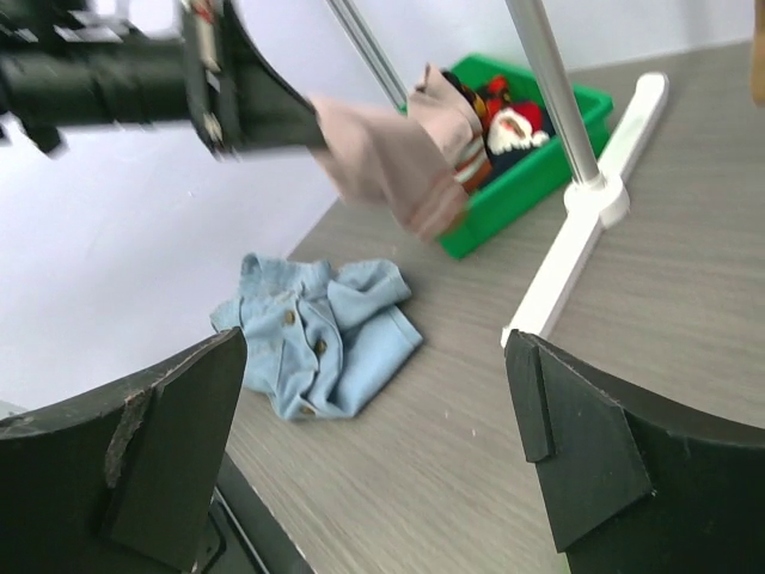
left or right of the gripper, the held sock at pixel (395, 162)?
Right
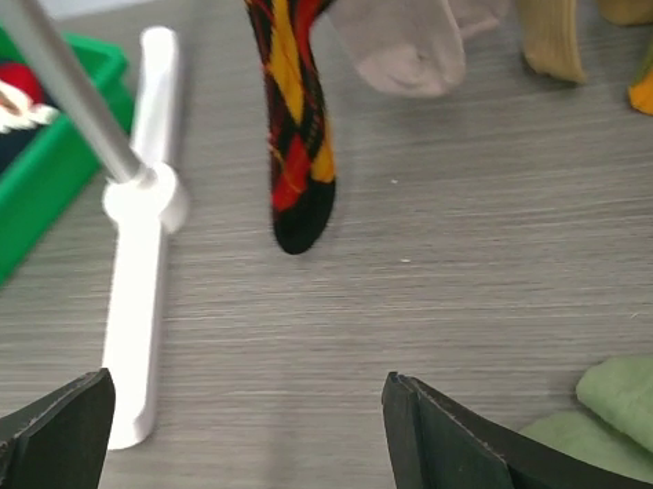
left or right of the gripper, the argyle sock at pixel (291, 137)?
Right
